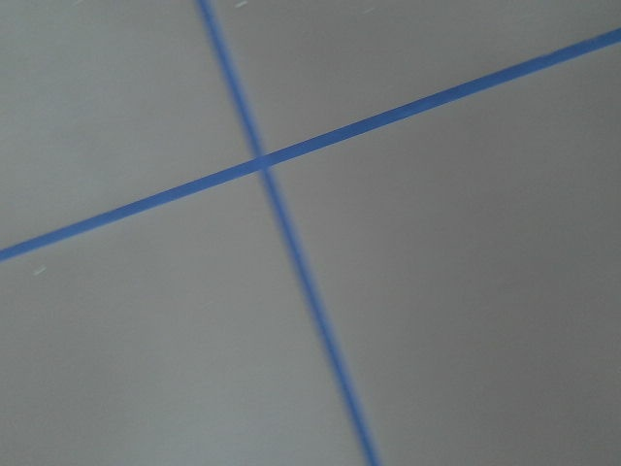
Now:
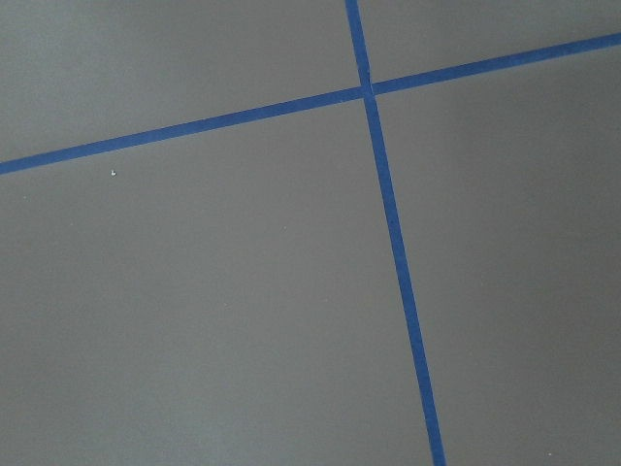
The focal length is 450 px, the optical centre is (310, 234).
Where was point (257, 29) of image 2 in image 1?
[152, 116]
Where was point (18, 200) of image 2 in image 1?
out of view
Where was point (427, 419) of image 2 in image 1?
out of view
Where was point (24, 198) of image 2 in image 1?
out of view
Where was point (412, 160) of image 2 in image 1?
[315, 225]
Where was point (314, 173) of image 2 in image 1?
[224, 248]
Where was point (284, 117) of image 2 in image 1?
[189, 198]
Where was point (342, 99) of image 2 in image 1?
[240, 173]
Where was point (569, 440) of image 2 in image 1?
out of view
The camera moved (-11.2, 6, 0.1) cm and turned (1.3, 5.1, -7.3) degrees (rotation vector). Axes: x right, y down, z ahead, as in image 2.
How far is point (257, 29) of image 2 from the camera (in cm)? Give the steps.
In image 1: (152, 116)
Lens distortion: small
With the camera's turn undone = (152, 116) rotated by (-1.3, -5.1, 7.3) degrees = (123, 101)
Parallax in x = 123 - 257 = -134 px
Pixels from centre = 123 - 310 = -187 px
Depth = (focal length × move right - pixels from centre × move ahead) / parallax = (450 × (-11.2) - (-187) × 0.1) / (-134) = (-5040 - (-18.7)) / (-134) = -5021.3 / (-134) = 37.5 cm
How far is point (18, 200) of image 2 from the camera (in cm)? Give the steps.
In image 1: out of view, so can't triangulate
Depth by eye ≈ 39.1 cm
